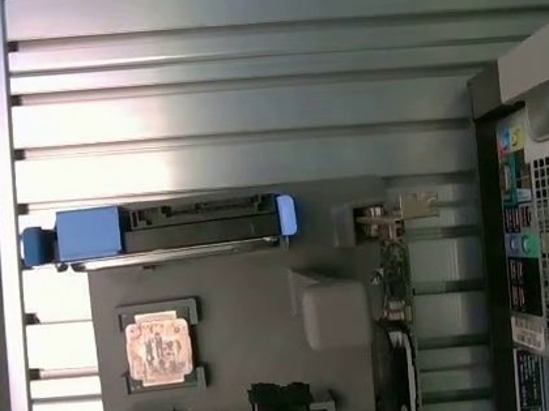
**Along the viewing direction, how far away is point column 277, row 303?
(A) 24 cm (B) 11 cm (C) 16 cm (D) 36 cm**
(D)

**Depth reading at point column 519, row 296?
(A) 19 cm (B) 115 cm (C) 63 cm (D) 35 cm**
(D)

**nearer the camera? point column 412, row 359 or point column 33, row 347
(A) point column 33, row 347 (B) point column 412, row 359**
(B)

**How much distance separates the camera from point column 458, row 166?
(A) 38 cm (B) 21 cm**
(A)

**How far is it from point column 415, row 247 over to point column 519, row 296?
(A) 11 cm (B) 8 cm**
(B)

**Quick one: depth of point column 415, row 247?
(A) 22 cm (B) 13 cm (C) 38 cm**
(C)

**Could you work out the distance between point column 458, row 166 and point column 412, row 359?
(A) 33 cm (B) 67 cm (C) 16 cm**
(C)

